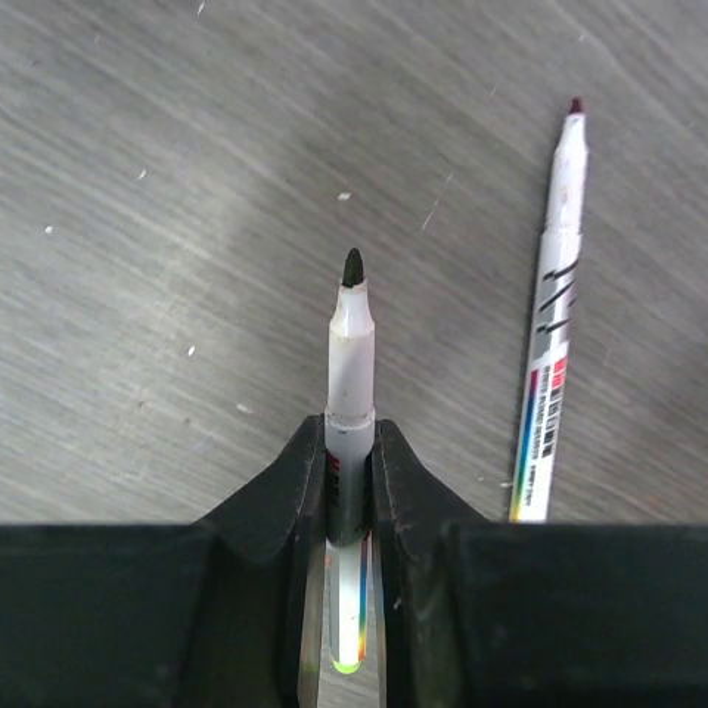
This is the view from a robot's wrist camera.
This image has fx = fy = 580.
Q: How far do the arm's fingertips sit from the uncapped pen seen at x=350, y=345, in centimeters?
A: About 4.1 cm straight-line.
